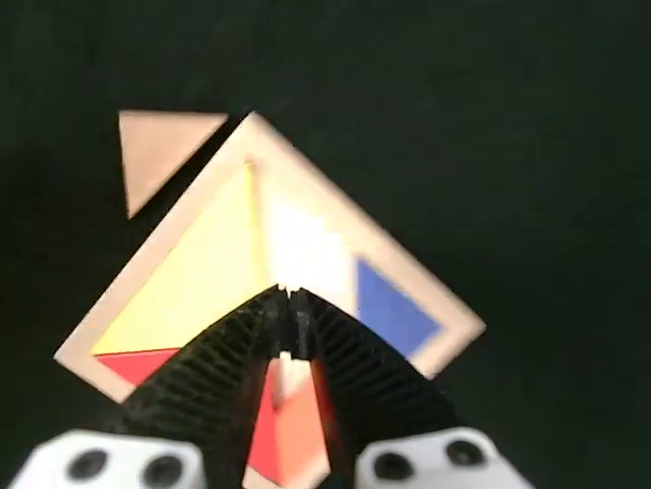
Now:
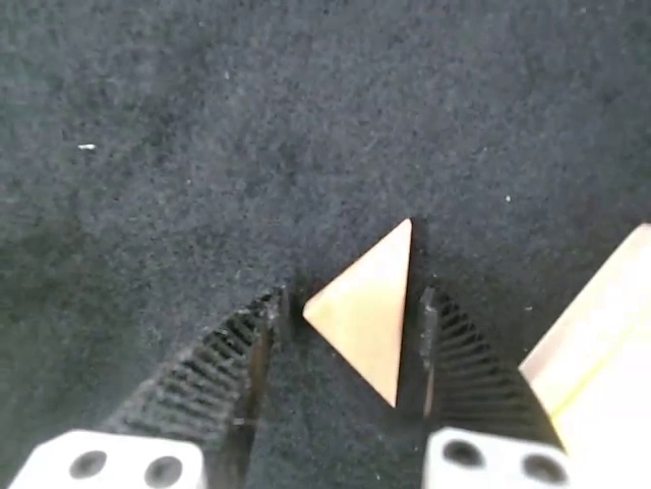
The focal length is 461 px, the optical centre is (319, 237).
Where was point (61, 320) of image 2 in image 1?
out of view
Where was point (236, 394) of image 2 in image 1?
on the gripper
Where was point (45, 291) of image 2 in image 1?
out of view
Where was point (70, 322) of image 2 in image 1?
out of view
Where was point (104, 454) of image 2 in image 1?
on the gripper
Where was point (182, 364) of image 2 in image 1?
on the gripper
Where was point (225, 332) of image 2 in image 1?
on the gripper
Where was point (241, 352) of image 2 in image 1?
on the gripper
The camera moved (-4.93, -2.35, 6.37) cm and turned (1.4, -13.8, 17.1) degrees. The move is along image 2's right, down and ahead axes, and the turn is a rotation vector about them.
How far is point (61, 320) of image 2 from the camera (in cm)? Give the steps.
Match in image 1: out of view, so can't triangulate
Depth by eye ≈ 13.0 cm
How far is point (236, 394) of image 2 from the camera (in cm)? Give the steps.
Match in image 1: it moves with the camera, so can't triangulate
Depth by eye ≈ 8.9 cm
